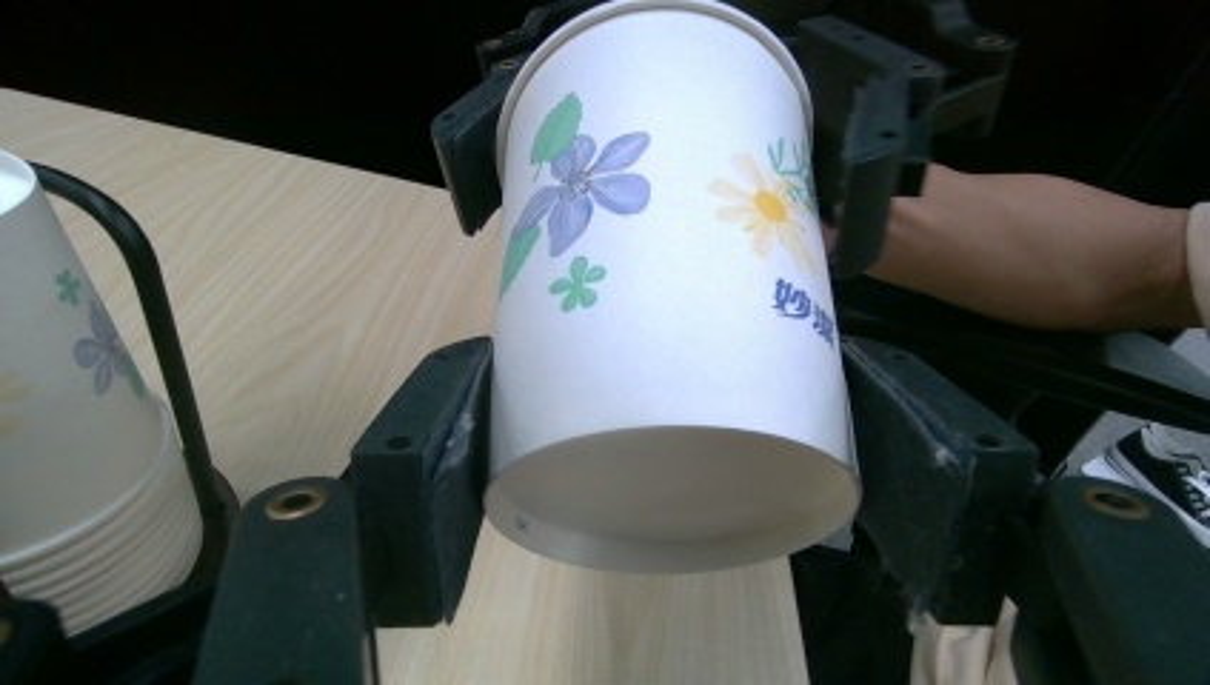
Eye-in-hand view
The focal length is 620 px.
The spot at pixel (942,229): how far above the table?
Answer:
Its height is 11.6 centimeters.
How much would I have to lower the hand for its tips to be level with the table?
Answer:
The tips are 15.0 centimeters up.
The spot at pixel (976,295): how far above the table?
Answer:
It's 8.2 centimeters up.
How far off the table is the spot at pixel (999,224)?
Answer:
Its height is 12.3 centimeters.
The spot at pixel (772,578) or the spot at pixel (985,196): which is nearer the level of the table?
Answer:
It's the spot at pixel (772,578).
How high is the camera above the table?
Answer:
It's 22.0 centimeters up.
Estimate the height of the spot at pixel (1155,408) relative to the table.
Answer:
Its height is 4.5 centimeters.
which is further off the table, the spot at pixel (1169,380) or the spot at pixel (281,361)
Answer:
It's the spot at pixel (1169,380).
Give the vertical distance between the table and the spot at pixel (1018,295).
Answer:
It's 8.8 centimeters up.
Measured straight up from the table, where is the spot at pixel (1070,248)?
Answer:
It's 12.0 centimeters up.
